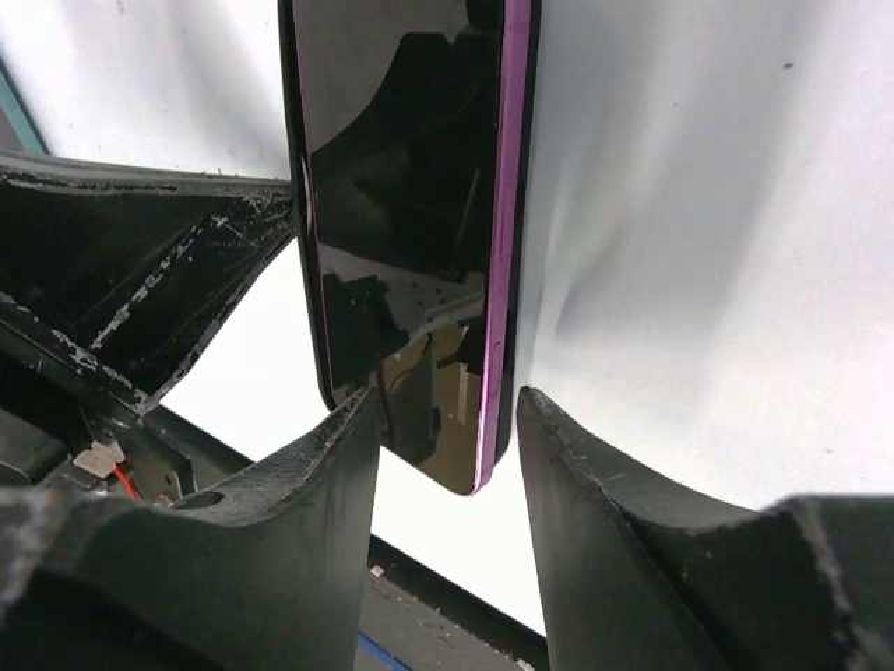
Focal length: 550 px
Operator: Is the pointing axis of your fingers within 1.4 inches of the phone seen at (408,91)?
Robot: no
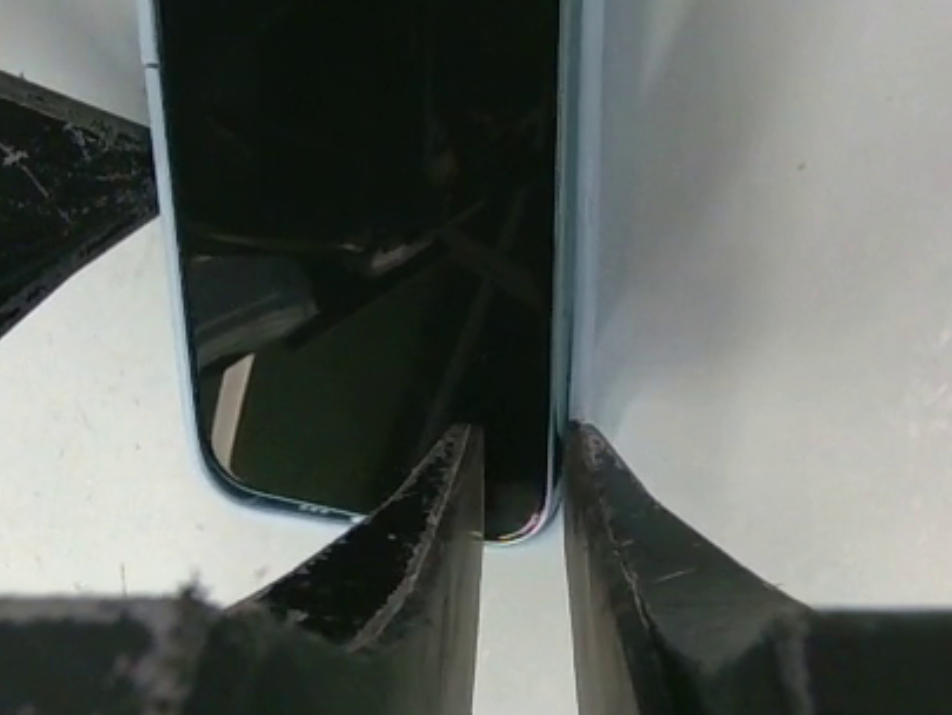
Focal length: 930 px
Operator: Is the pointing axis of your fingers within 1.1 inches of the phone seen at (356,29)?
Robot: no
